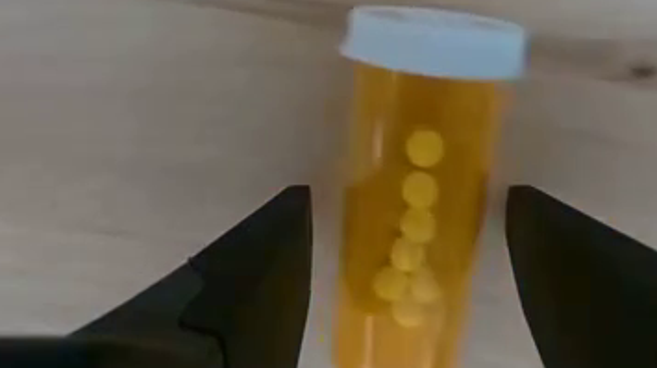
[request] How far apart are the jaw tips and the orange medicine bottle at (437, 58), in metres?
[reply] Estimated at 0.032 m.
